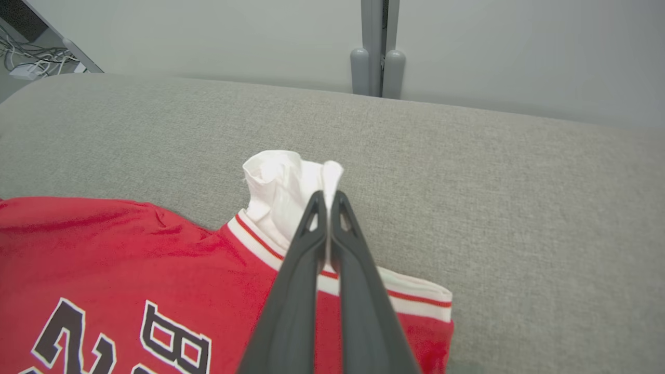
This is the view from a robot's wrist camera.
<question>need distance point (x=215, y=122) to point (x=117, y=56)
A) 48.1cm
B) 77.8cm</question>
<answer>B</answer>
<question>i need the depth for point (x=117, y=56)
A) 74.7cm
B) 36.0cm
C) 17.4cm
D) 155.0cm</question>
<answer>A</answer>
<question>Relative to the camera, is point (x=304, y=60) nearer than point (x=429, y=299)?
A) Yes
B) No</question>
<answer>B</answer>
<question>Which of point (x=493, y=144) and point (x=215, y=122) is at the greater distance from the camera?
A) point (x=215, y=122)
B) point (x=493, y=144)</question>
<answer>A</answer>
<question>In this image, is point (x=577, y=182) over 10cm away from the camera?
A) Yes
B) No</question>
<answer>A</answer>
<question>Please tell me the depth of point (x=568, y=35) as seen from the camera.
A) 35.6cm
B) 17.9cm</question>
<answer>A</answer>
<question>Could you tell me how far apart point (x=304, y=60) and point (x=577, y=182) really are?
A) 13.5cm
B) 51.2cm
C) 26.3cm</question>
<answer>B</answer>
